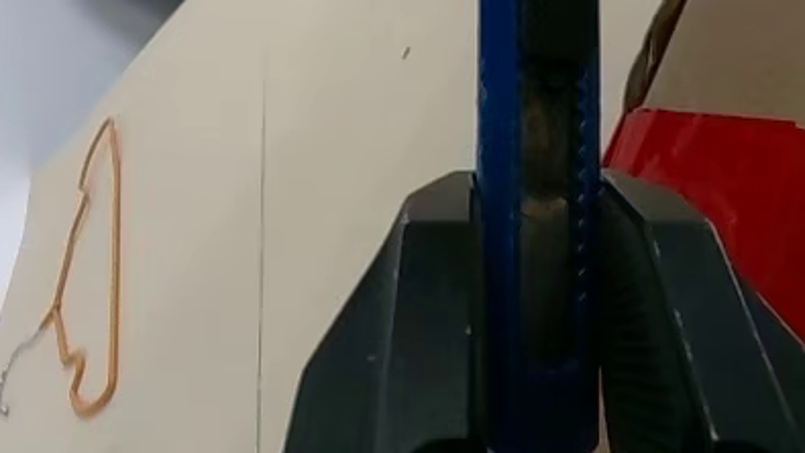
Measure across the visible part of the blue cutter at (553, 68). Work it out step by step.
Actual span ≈ 1.3 cm
Endpoints: (480, 68), (598, 68)
Apparent span = 598 − 480 = 118 px
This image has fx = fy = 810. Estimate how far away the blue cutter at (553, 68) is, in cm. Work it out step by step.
Distance from the camera = focal length × actual span ÷ apparent span = 810 × 1.3 ÷ 118 = 8.9 cm
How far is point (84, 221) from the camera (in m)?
0.62
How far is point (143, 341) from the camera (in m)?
0.46
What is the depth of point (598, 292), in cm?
8.4
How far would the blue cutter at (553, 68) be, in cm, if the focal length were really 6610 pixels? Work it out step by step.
Distance from the camera = focal length × actual span ÷ apparent span = 6610 × 1.3 ÷ 118 = 72.8 cm
